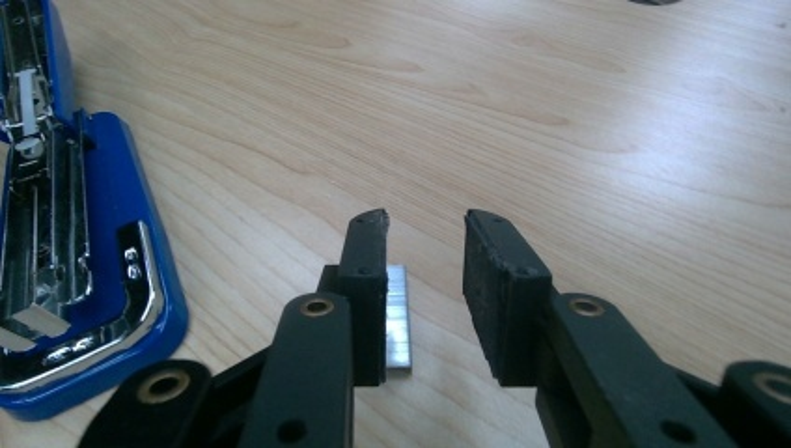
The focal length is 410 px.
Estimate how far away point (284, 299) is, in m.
0.147
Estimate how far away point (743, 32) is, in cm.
24.0
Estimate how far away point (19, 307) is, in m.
0.106
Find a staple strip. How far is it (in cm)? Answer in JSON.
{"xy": [398, 316], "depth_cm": 13.4}
